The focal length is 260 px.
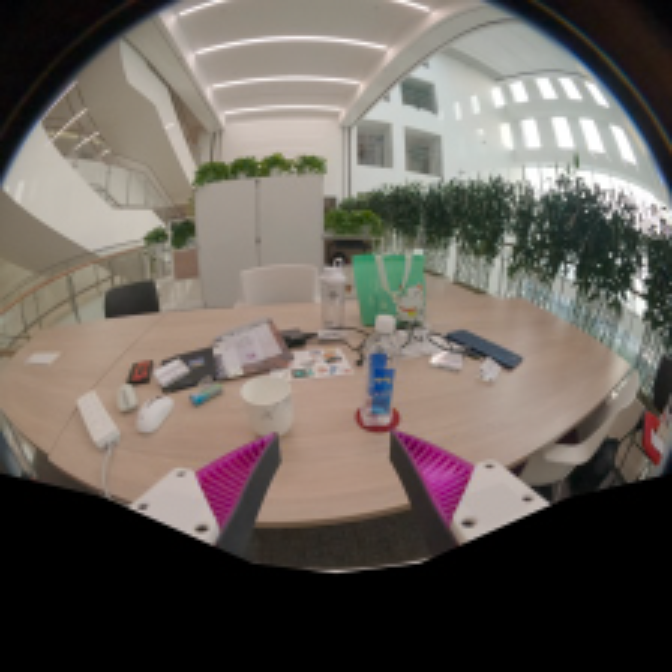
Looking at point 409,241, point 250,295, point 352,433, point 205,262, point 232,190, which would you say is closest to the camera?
point 352,433

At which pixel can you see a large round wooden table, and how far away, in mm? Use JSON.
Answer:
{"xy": [316, 451], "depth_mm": 423}

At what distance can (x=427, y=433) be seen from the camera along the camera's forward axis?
45.8cm

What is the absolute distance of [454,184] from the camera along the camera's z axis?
9.347 ft

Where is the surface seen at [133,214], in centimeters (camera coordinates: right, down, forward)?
(-396.6, -233.2, 344.4)

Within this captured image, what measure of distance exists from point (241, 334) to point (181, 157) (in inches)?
267.11

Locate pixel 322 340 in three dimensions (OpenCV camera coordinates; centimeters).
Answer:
(-4.9, 1.9, 83.9)

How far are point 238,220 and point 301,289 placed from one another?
203.2 cm

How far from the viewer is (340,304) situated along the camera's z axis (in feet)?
2.85

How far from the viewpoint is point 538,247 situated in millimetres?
1960

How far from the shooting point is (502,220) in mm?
2316

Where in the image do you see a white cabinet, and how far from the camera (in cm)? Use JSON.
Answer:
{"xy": [259, 220], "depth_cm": 273.8}

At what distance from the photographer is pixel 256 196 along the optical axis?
262.7cm

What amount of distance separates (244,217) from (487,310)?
2668 mm

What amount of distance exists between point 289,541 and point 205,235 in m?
3.06

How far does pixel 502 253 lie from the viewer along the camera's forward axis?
2554mm

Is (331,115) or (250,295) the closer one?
(250,295)

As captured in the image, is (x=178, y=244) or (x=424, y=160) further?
(x=424, y=160)

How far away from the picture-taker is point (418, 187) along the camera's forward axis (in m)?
3.57
